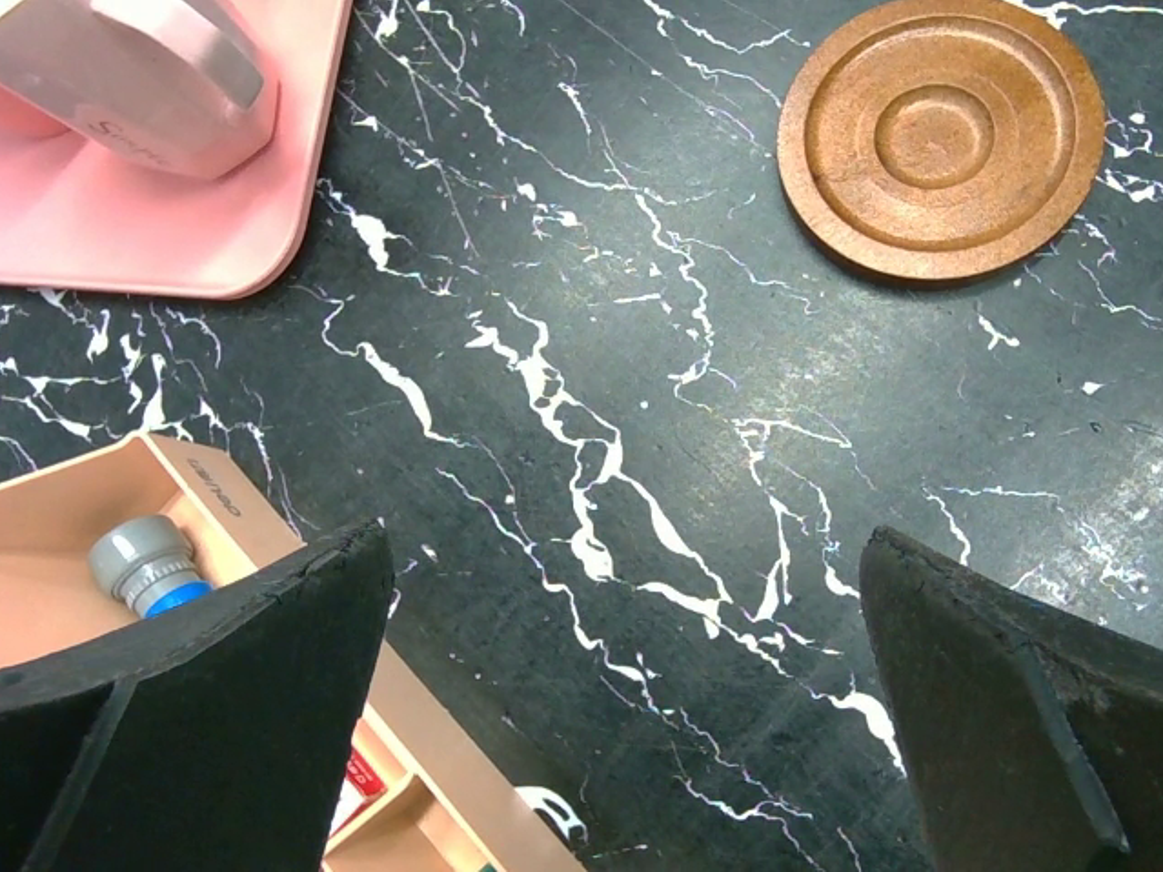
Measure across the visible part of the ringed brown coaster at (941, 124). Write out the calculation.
Real size ≈ 10.8 cm
Edges: (779, 139), (1102, 139)
Size in pixels = 1102 − 779 = 323 px
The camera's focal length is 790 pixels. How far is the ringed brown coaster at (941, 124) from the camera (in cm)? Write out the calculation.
Depth = focal length × real size / size in pixels = 790 × 10.8 / 323 = 26.4 cm
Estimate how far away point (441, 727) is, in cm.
27.3
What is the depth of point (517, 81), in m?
0.324
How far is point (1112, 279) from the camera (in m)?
0.263
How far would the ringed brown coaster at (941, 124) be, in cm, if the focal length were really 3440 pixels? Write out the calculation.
Depth = focal length × real size / size in pixels = 3440 × 10.8 / 323 = 115.0 cm
